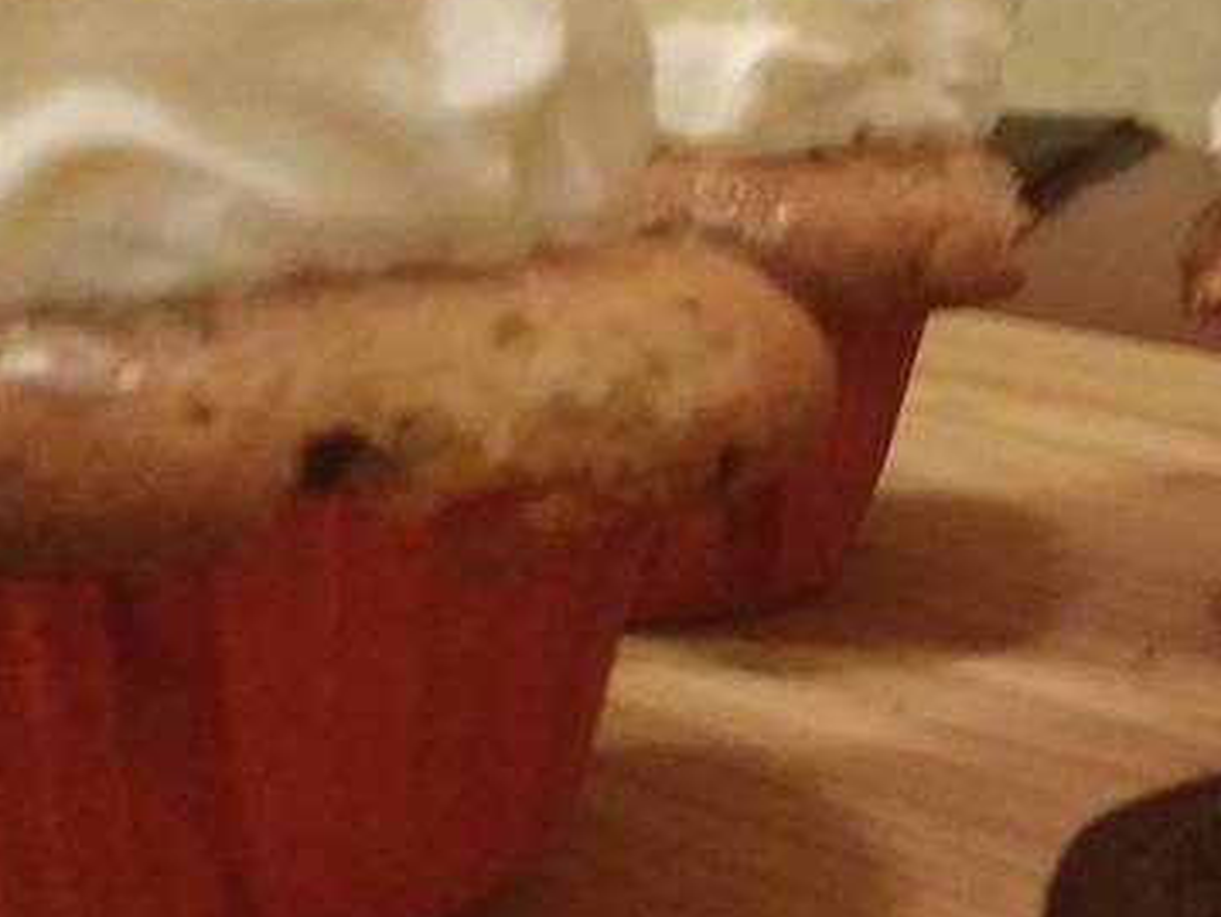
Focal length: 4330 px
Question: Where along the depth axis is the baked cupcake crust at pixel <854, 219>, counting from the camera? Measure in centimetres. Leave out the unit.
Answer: 34.3

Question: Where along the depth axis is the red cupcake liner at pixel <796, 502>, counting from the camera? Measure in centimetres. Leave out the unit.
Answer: 35.6

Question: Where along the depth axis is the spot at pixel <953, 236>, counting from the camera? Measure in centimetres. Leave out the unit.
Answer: 34.5

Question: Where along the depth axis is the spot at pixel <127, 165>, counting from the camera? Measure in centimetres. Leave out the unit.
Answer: 26.7

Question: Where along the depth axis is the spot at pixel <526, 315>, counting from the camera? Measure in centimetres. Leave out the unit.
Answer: 27.7

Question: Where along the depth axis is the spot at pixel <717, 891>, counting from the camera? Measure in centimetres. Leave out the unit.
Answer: 30.5

